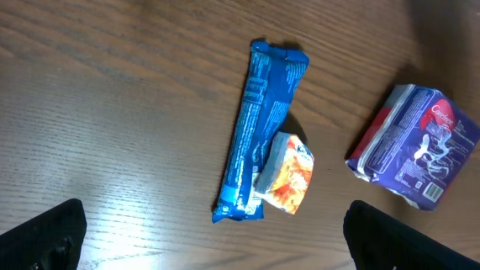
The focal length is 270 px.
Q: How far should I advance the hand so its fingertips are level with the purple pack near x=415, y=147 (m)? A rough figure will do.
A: About 0.20 m.
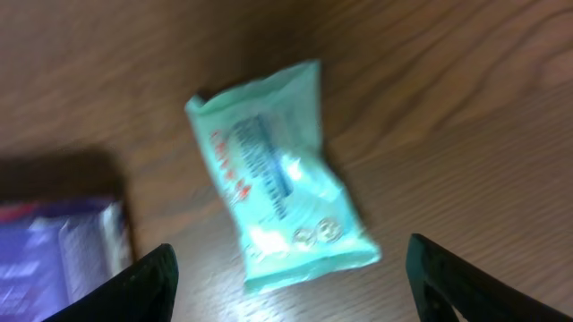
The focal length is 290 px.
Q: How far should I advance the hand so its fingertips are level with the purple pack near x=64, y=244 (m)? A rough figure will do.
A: About 0.04 m.
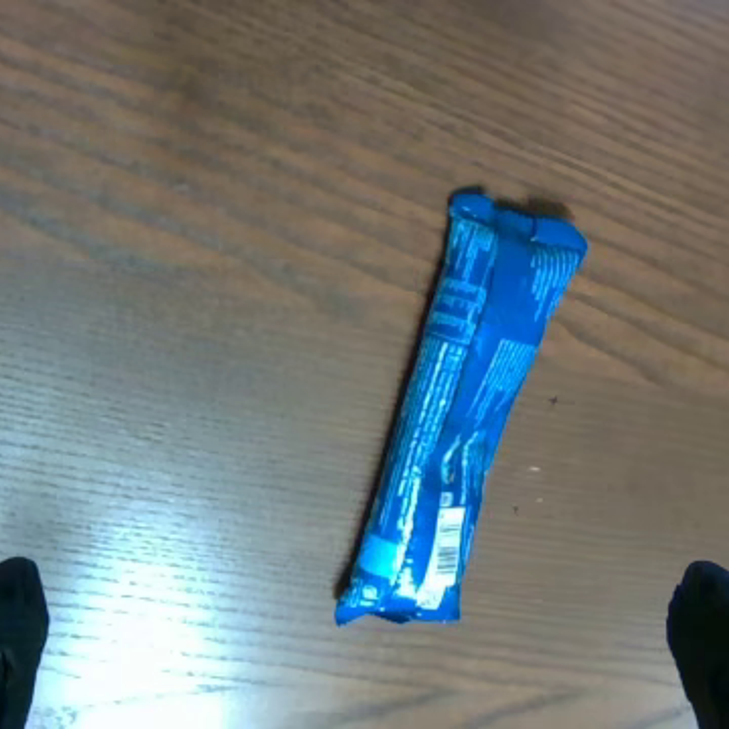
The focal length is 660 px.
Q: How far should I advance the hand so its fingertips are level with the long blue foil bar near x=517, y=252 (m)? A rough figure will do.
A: About 0.19 m.
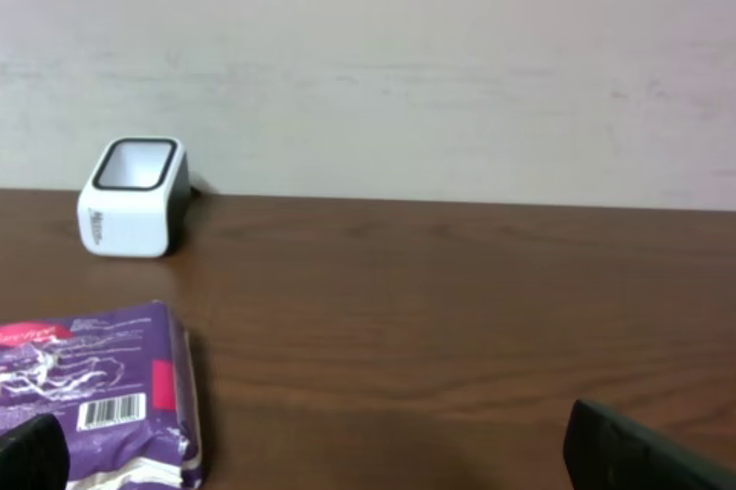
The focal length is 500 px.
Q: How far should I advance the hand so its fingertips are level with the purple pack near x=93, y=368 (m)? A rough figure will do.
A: About 0.15 m.
